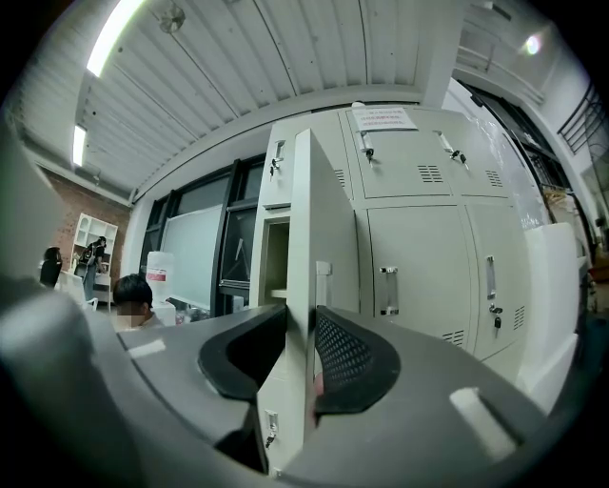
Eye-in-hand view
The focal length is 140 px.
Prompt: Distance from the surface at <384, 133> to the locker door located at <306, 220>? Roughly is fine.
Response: It comes to 50 cm.

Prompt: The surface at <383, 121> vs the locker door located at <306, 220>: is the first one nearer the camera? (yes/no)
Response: no

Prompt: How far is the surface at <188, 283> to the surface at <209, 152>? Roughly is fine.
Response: Looks like 167 cm.

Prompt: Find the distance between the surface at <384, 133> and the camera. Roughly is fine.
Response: 37 cm.

